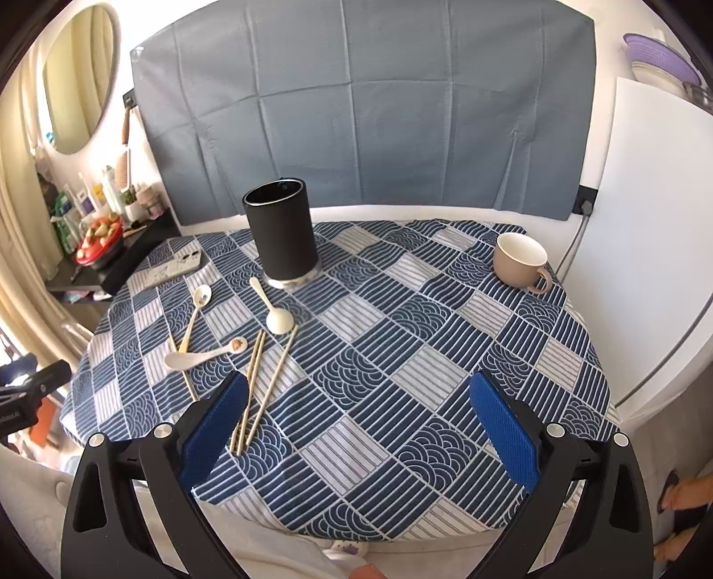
[request] Find the depth of pixel x=217, y=348.
1: 57.8 cm 2: 38.7 cm
[reply] 2: 38.7 cm
[request] Need depth of pixel x=215, y=91 from the camera.
1: 27.5 cm 2: 44.5 cm
[reply] 2: 44.5 cm
[request] hey which is further back, pixel x=347, y=527 or pixel x=190, y=426
1: pixel x=347, y=527 2: pixel x=190, y=426
[reply] 1: pixel x=347, y=527
